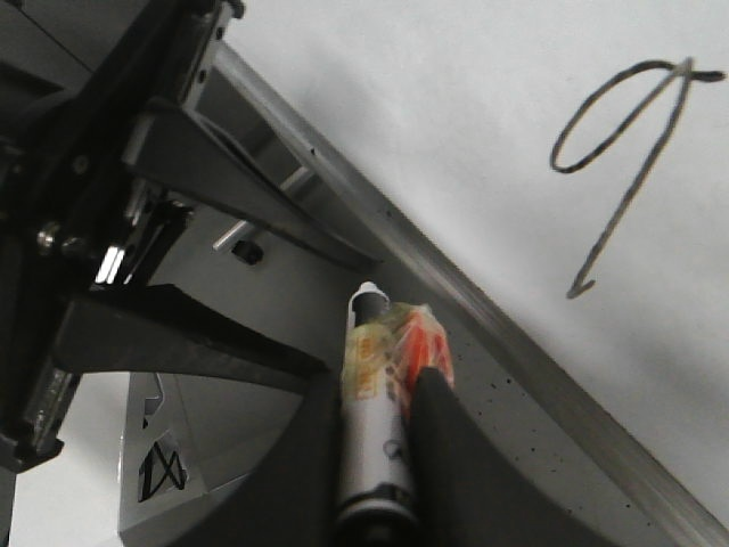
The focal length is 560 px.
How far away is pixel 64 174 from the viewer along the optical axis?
14.5cm

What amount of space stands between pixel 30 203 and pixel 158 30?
59 millimetres

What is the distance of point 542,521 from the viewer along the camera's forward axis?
0.064 meters

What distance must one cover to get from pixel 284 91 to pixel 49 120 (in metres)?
0.185

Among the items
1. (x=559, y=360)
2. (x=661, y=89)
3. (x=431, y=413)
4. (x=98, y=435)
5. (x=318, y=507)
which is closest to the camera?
(x=318, y=507)

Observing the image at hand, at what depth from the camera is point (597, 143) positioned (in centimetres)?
18.7

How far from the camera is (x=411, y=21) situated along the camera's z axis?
0.228 metres

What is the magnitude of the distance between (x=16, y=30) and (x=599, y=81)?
1.012 metres

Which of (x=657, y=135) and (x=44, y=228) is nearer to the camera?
(x=44, y=228)

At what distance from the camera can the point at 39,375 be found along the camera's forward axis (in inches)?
6.08

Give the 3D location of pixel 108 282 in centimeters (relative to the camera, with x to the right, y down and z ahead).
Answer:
(-7.8, 0.6, 16.7)

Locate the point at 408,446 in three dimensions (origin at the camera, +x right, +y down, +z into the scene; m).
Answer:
(0.007, 0.031, 0.094)

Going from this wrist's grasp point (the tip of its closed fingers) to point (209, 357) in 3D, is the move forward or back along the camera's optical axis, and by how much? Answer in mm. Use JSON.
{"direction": "forward", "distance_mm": 33}

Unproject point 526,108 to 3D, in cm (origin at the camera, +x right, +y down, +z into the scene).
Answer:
(5.7, -5.5, 20.2)

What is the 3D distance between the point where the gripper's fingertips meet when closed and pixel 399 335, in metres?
0.027

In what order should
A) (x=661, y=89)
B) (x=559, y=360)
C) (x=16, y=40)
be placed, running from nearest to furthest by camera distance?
1. (x=661, y=89)
2. (x=559, y=360)
3. (x=16, y=40)

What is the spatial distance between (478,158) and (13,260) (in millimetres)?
162

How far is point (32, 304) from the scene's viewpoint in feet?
0.472

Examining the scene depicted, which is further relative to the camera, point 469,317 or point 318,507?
point 469,317

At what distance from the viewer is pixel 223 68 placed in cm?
35.2

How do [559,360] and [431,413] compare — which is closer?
[431,413]

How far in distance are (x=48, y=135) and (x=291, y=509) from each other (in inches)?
4.78

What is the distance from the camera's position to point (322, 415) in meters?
0.092

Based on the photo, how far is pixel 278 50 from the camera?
0.307 m

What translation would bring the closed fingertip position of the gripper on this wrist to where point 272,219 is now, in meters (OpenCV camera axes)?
(-0.027, -0.043, 0.033)

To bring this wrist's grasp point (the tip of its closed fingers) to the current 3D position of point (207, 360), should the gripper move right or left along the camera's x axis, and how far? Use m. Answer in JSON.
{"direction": "left", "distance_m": 0.044}

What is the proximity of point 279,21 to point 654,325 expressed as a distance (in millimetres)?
233
